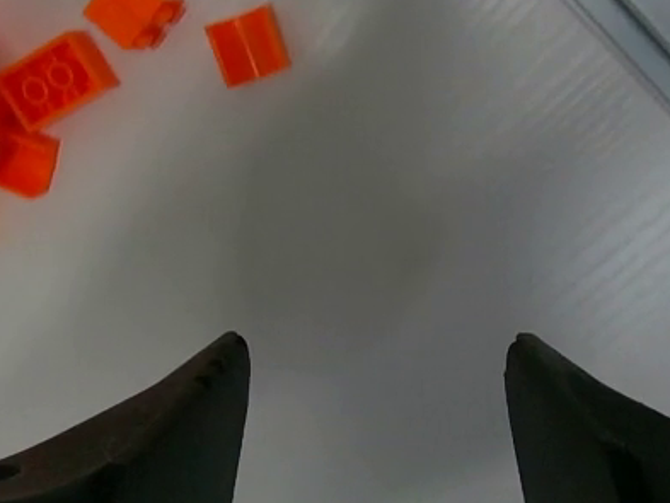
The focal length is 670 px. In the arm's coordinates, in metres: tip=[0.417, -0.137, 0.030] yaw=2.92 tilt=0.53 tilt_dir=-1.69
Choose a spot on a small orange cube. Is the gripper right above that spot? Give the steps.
Small orange cube: pixel (135, 9)
Spot straight below the gripper: (386, 281)
Error right in the image ≈ -0.057 m
Error up in the image ≈ 0.073 m
Image right, in the arm's axes = (cos(yaw), sin(yaw)) = (cos(2.92), sin(2.92)) = (-0.976, 0.220)
Image up, in the arm's axes = (-sin(yaw), cos(yaw)) = (-0.220, -0.976)
Move = error right · image right + error up · image up = -0.057 · (-0.976, 0.220) + 0.073 · (-0.220, -0.976) = (0.040, -0.084) m
Goal = tip + move = (0.417, -0.137) + (0.040, -0.084) = (0.457, -0.221) m
Length of the move = √(0.040² + (-0.084)²) = 0.093 m
Lined up (within 0.02 m)? 0.093 ≥ 0.02, so no
